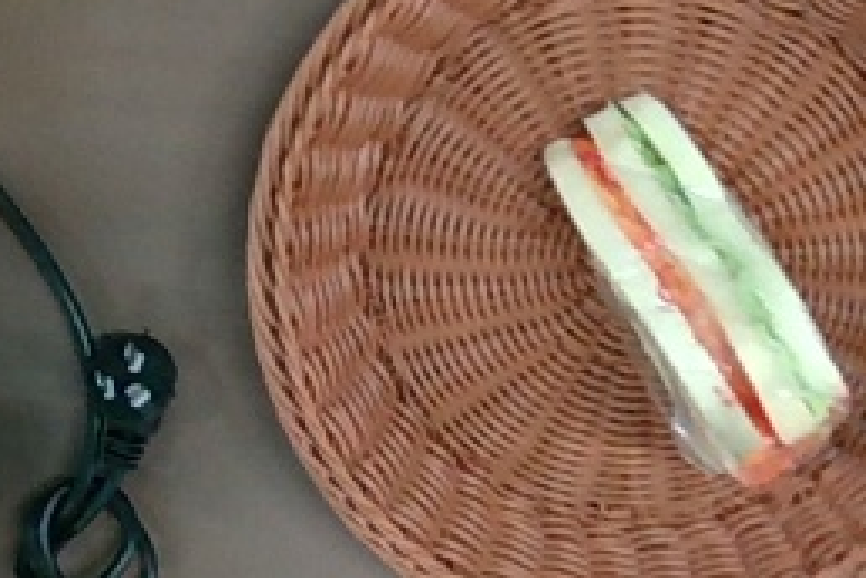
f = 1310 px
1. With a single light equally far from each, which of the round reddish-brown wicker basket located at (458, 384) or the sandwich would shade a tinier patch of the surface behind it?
The sandwich.
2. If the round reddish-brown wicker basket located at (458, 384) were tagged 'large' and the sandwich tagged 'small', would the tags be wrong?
No.
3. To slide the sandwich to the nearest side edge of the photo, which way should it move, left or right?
Right.
